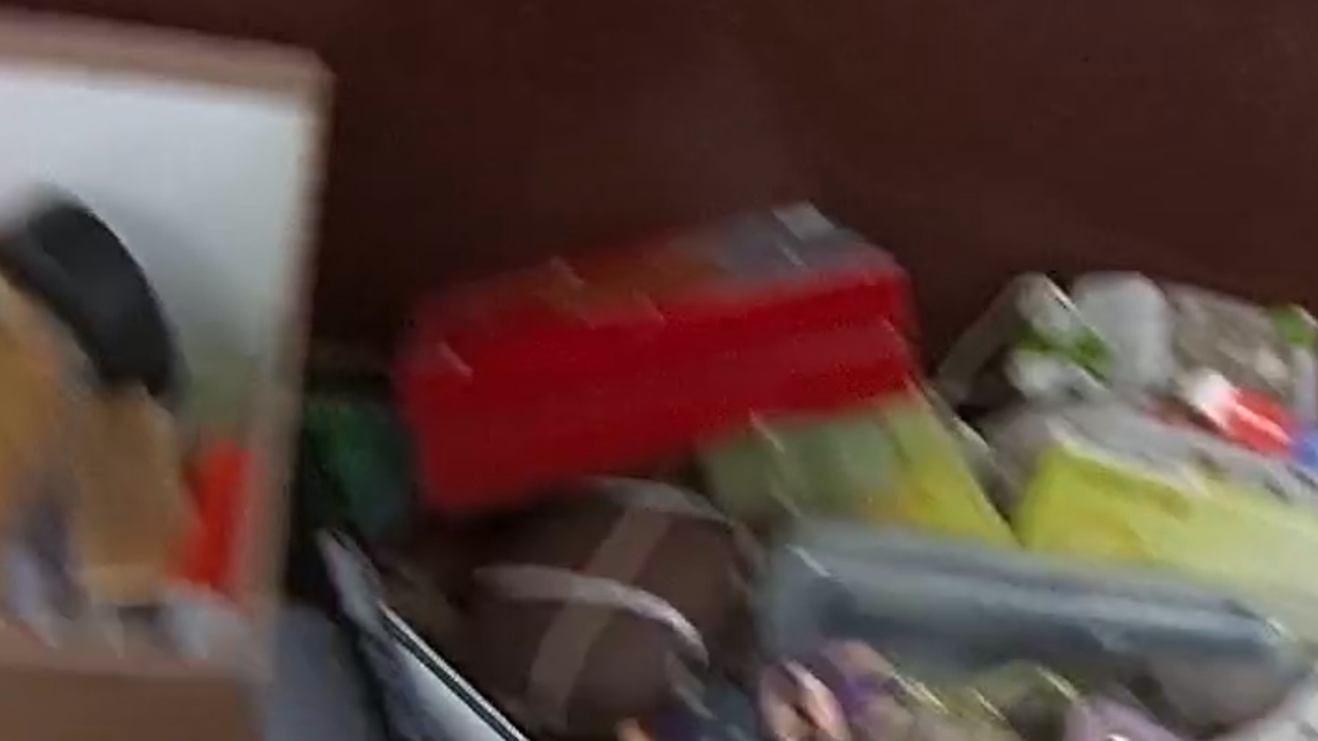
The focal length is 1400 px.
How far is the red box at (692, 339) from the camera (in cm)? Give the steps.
Physical span ≈ 13.9 cm
Edge pixels: (405, 416), (907, 282)
Span in pixels = √((907 - 405)² + (416 - 282)²) = 520 px
Distance = focal length × physical span / span in pixels = 1400 × 13.9 / 520 = 37.4 cm
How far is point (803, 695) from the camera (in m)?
0.348
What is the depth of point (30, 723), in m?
0.173
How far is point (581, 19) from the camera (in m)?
0.407
